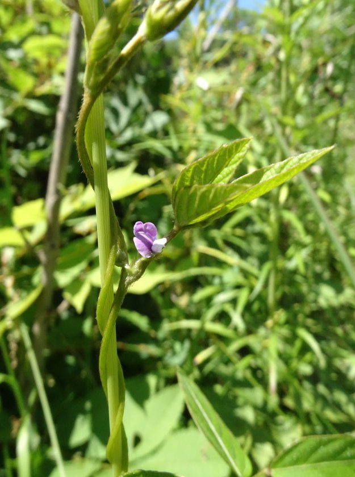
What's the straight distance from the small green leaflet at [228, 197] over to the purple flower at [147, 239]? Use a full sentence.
The Euclidean distance from the small green leaflet at [228, 197] to the purple flower at [147, 239] measures 1.7 cm.
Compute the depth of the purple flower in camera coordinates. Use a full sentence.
The camera is separated from the purple flower by 11.4 cm.
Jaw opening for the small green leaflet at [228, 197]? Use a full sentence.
The small green leaflet at [228, 197] is approximately 1.1 cm in width.
